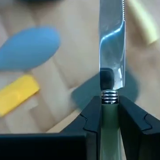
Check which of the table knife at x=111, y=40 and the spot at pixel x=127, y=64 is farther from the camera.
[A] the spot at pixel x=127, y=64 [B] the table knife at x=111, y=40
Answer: [A] the spot at pixel x=127, y=64
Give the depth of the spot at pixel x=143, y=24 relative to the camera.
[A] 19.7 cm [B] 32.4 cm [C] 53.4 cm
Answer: [A] 19.7 cm
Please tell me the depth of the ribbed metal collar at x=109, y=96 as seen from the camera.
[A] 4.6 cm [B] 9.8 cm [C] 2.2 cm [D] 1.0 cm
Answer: [B] 9.8 cm
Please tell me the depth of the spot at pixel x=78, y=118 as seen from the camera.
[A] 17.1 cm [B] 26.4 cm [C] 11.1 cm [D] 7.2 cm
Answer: [D] 7.2 cm
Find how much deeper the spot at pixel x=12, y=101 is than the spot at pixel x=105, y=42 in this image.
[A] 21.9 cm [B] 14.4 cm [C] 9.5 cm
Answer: [C] 9.5 cm
